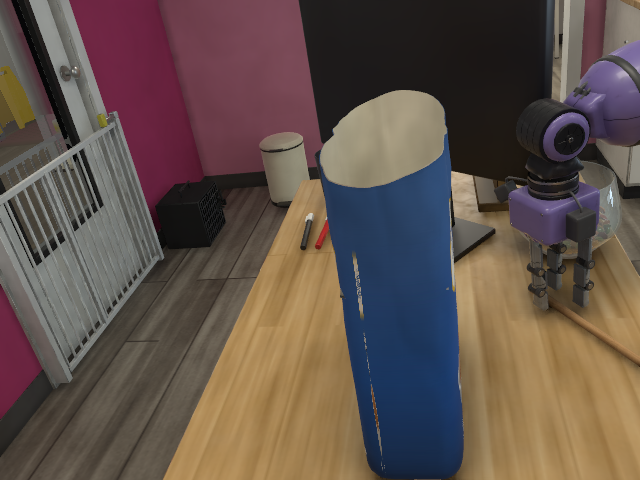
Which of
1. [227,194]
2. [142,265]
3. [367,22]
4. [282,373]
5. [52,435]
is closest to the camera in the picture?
[282,373]

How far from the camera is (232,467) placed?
2.266 ft

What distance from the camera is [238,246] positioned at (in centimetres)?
298.3

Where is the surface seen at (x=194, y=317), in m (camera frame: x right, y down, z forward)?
(-0.537, 0.331, 2.469)

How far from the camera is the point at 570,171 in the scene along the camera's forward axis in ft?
2.388

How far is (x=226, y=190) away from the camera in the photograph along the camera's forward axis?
368.9cm

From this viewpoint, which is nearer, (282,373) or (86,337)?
(282,373)

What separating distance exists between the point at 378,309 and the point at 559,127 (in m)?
0.349

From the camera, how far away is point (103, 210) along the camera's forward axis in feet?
8.638

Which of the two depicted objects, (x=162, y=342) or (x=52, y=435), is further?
(x=162, y=342)

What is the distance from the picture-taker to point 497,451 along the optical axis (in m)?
0.652

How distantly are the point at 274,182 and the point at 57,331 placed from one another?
4.679ft

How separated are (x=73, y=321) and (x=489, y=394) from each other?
2063 millimetres

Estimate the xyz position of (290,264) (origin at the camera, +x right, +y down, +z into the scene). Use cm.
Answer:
(-5.6, 4.6, 109.3)

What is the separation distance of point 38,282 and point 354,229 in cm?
203.2

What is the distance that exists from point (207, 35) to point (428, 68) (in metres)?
2.634

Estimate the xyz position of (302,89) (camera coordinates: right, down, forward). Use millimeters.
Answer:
(-100, -863, 3312)

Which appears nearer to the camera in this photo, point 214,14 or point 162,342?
point 162,342

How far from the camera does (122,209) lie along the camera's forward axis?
261.5cm

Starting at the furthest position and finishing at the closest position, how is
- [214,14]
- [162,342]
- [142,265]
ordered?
[214,14]
[142,265]
[162,342]

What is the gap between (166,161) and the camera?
3.196 metres

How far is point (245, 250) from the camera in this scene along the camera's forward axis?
9.621ft

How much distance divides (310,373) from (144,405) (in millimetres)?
1413
